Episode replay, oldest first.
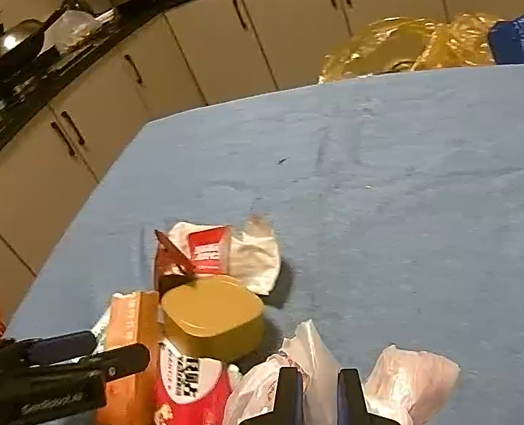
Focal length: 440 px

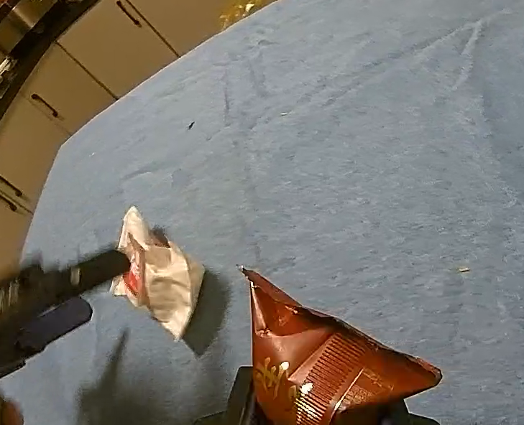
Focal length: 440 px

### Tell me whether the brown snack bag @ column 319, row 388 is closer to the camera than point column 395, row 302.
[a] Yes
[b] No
a

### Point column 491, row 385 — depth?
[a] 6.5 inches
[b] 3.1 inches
a

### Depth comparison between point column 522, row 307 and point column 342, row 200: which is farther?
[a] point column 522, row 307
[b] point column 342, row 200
b

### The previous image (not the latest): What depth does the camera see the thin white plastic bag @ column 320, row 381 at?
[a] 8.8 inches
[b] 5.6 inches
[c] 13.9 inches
b

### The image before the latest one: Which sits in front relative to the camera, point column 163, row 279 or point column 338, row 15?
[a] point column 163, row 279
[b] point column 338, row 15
a

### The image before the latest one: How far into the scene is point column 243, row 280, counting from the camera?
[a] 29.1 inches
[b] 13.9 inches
b

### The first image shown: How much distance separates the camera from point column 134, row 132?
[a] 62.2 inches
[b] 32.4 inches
a

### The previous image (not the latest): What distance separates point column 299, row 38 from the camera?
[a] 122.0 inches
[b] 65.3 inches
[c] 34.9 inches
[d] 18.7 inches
b

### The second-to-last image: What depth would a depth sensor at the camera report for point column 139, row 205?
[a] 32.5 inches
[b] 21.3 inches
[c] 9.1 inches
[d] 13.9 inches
b

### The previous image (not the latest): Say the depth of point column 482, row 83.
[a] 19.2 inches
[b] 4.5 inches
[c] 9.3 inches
a

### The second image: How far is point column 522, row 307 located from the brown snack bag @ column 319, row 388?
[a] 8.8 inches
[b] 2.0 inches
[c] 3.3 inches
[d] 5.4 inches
d

